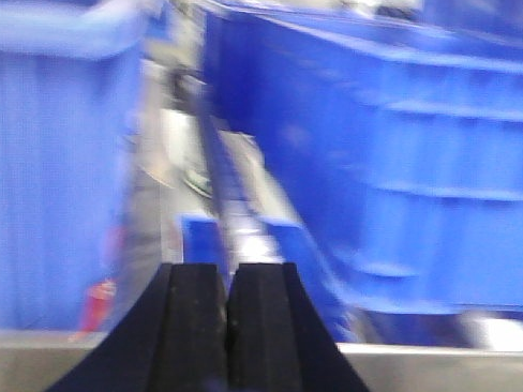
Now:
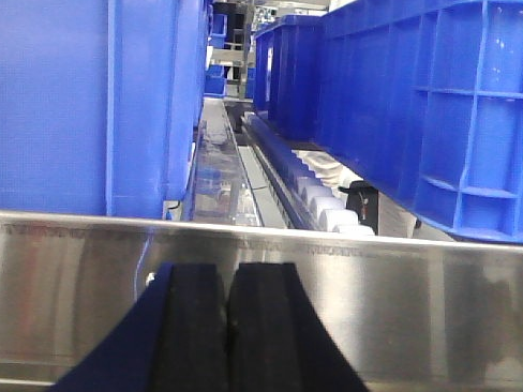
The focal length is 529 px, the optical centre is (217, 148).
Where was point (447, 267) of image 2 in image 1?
hidden
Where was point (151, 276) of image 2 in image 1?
hidden
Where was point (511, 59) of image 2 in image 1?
[407, 157]
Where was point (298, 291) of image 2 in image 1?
on the gripper
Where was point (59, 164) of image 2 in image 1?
out of view
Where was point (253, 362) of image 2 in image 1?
on the gripper
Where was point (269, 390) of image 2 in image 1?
on the gripper
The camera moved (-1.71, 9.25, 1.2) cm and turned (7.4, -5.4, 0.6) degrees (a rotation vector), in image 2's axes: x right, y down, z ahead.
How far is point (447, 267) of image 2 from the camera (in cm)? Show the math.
Match in image 1: hidden, so can't triangulate
Estimated depth: about 23.6 cm
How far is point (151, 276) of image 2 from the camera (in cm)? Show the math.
Match in image 1: hidden, so can't triangulate
Estimated depth: about 23.0 cm
